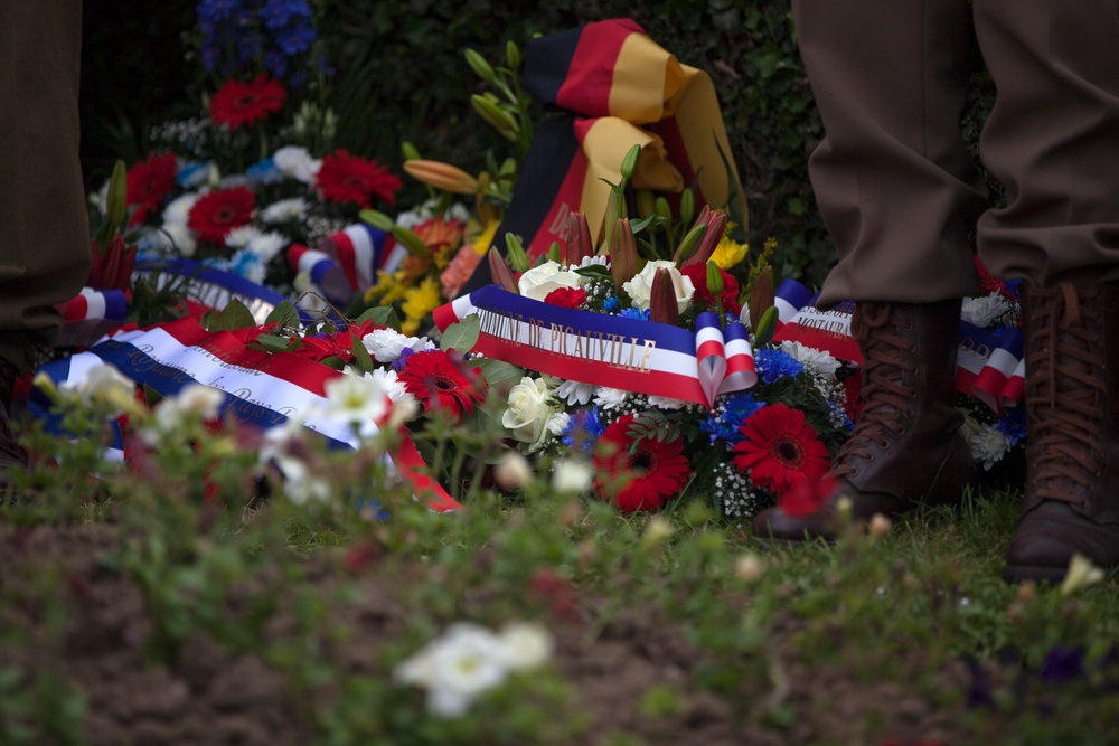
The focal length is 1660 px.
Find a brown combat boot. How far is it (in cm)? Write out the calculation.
Pixel: (895, 423)
Endpoints: (828, 539), (944, 302)
Size in pixels = sqrt((944 - 828)^2 + (539 - 302)^2) = 264 px
Physical size: about 24.6 cm
Distance from the camera = focal length * physical size / size in pixels = 1660 * 24.6 / 264 = 154.7 cm
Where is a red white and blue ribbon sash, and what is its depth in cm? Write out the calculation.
Pixel: (242, 385)
Endpoints: (47, 365), (460, 506)
Size in pixels = sqrt((460 - 47)^2 + (506 - 365)^2) = 436 px
Physical size: about 46.6 cm
Distance from the camera = focal length * physical size / size in pixels = 1660 * 46.6 / 436 = 177.4 cm
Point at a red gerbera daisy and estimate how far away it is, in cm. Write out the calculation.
Pixel: (638, 468)
Endpoints: (594, 451), (684, 484)
Size in pixels = sqrt((684 - 594)^2 + (484 - 451)^2) = 96 px
Physical size: about 9.4 cm
Distance from the camera = focal length * physical size / size in pixels = 1660 * 9.4 / 96 = 162.5 cm
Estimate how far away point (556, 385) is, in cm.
173.2
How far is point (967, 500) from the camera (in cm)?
160.7
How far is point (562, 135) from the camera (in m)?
2.084
